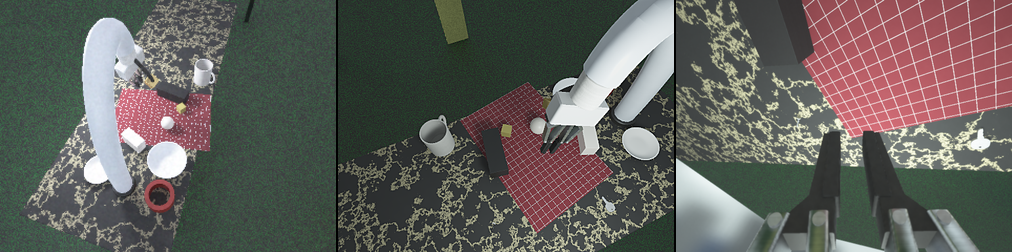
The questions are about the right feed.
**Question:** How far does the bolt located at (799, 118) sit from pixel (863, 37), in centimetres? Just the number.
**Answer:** 20.9

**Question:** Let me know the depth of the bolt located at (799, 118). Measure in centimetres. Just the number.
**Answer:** 34.6

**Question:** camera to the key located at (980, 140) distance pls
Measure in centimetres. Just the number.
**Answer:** 26.7

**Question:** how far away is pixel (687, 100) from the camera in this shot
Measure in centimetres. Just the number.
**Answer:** 43.4

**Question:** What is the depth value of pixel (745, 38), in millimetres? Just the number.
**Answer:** 265

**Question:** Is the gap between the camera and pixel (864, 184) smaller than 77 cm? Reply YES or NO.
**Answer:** NO.

